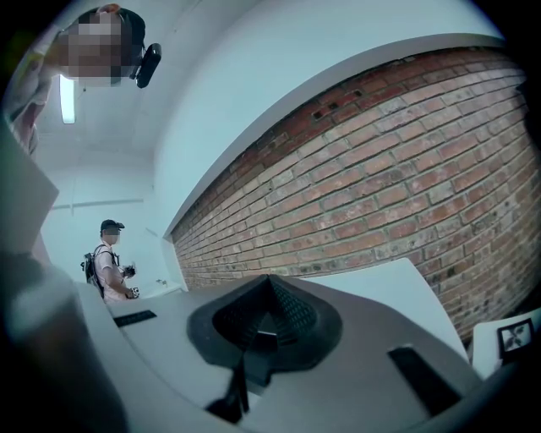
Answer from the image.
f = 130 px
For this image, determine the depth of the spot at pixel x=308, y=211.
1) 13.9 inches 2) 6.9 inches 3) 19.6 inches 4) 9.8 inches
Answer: 3
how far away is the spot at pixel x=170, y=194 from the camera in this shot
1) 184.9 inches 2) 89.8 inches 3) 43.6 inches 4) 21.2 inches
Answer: 3
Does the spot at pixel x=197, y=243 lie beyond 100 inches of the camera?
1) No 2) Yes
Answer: 1
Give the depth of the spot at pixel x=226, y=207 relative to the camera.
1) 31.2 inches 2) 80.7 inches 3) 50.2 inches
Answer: 1
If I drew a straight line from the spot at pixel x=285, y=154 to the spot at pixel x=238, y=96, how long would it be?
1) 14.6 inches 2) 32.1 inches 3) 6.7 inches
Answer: 1
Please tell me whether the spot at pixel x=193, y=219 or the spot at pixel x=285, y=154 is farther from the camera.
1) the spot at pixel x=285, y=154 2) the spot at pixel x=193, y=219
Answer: 2
